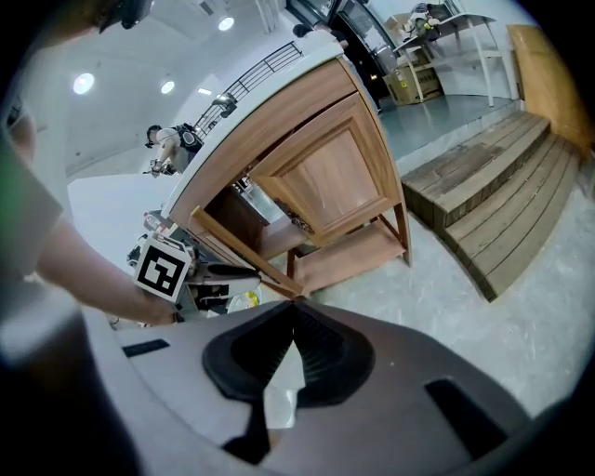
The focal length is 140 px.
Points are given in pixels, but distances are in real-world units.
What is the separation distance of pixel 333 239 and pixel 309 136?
27.6cm

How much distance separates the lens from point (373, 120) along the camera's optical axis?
0.680 ft

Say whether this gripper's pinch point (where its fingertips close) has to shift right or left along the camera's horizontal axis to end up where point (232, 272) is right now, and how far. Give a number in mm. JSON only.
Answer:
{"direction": "left", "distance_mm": 100}

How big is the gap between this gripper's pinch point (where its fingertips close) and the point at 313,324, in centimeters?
3.3

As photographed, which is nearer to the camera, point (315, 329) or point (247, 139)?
point (315, 329)

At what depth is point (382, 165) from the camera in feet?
0.872

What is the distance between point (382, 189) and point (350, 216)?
0.347 ft

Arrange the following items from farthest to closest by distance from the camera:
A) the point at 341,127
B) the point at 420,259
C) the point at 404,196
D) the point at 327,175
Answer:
the point at 404,196
the point at 420,259
the point at 327,175
the point at 341,127

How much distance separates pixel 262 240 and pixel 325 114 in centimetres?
50.9

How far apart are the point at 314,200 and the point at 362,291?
0.523 meters

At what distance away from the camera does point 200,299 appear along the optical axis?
172 mm

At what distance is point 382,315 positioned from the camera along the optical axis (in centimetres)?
48.5

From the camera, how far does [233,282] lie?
205mm

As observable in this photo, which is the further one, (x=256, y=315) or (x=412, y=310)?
(x=412, y=310)

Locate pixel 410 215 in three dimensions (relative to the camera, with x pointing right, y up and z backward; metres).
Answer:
(0.646, 0.108, -0.657)

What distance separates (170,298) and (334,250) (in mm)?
676

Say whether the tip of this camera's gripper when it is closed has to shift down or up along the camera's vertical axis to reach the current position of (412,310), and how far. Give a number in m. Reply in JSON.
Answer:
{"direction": "down", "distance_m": 0.247}

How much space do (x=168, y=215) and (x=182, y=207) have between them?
0.247 feet

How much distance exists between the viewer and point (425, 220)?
1.839 feet

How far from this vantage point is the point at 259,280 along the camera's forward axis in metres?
0.244

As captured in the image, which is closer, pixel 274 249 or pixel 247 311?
pixel 247 311

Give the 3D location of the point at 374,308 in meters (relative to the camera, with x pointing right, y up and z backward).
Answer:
(0.343, -0.323, -0.525)

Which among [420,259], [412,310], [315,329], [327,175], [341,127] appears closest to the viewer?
[315,329]

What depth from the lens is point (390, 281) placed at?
1.802 ft

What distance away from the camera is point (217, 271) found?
8.24 inches

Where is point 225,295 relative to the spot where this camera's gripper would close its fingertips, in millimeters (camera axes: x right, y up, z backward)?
(-104, -43, -92)

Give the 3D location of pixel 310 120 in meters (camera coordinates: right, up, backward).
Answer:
(0.027, 0.217, -0.223)
